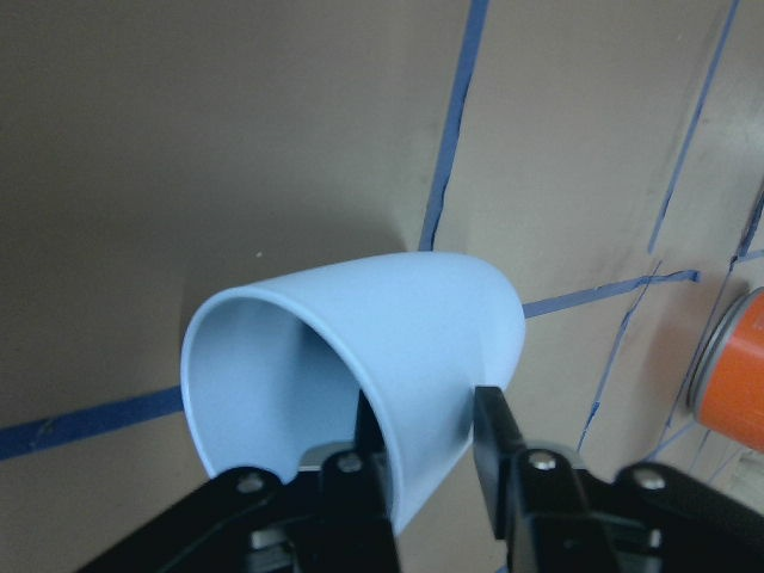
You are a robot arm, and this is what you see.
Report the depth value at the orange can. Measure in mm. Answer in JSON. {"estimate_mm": 580}
